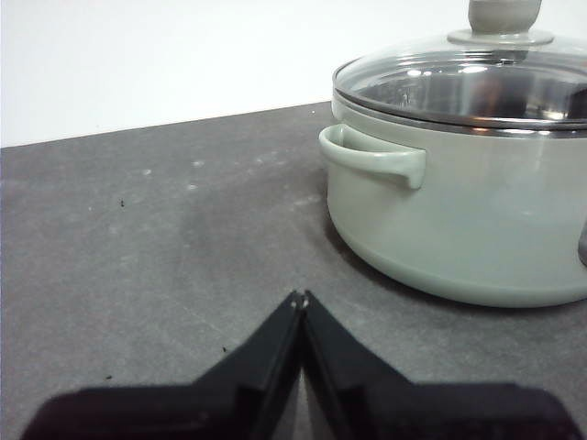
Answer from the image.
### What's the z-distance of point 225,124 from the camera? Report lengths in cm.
It's about 69.1 centimeters away.

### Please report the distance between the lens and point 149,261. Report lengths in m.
About 0.366 meters.

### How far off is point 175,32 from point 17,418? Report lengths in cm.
59.3 centimeters

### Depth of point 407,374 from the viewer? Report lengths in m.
It's roughly 0.254 meters from the lens.

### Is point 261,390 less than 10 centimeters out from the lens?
Yes.

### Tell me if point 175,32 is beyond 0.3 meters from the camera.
Yes.

